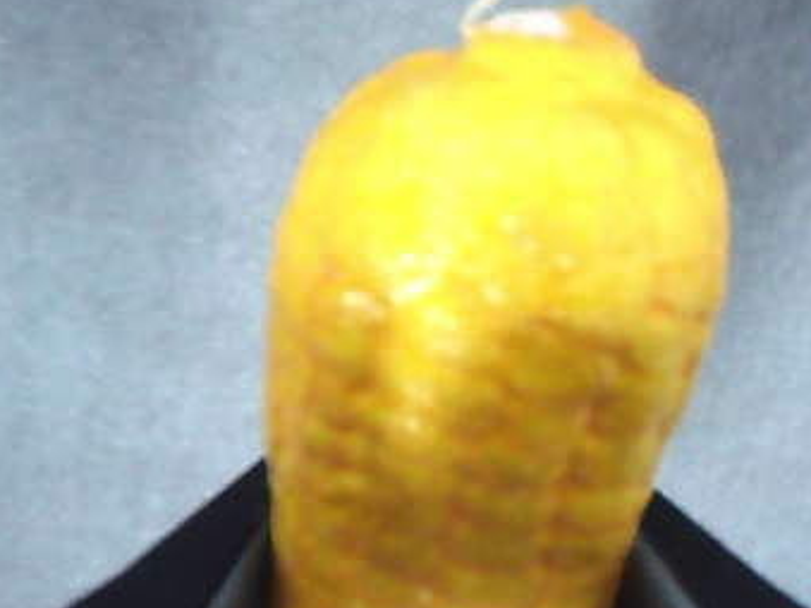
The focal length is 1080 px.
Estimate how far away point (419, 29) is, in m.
0.259
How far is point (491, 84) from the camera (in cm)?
9.4
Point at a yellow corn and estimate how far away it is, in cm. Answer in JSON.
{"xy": [505, 226], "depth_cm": 8.6}
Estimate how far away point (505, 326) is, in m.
0.085
